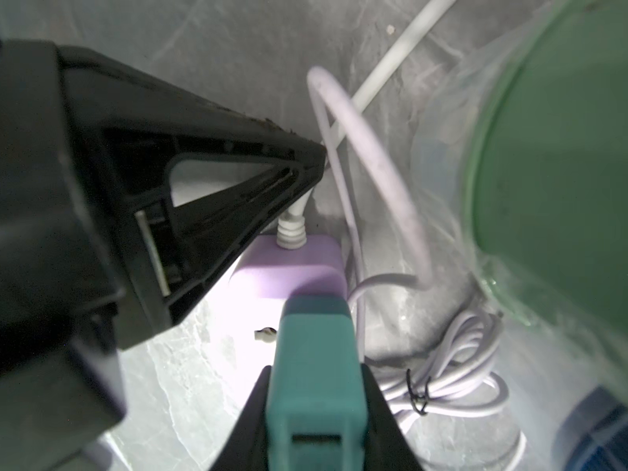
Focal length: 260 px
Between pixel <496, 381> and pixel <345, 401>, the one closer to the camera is pixel <345, 401>.
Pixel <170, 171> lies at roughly 64 millimetres from the camera.
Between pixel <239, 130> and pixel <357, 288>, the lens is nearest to pixel <239, 130>.
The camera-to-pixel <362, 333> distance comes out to 143 millimetres.
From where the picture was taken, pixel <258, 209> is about 97 millimetres away.
